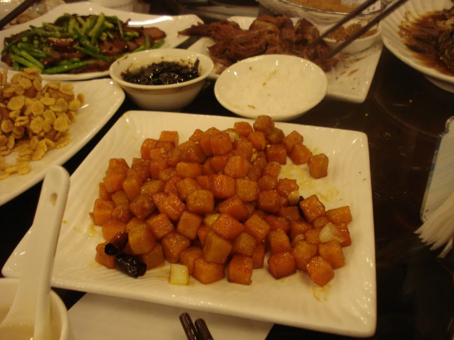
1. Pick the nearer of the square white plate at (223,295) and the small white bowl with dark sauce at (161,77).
square white plate
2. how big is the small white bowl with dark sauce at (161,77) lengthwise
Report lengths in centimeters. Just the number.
10.2
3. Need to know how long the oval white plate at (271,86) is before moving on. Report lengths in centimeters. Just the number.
11.5
